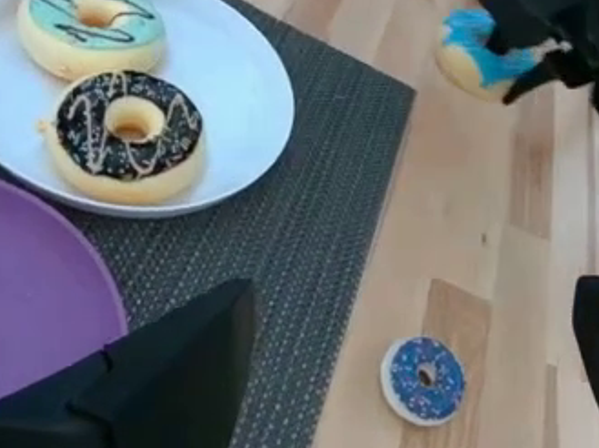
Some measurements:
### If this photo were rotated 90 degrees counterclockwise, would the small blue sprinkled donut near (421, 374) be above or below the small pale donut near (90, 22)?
above

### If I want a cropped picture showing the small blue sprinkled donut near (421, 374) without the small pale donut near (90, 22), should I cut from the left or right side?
left

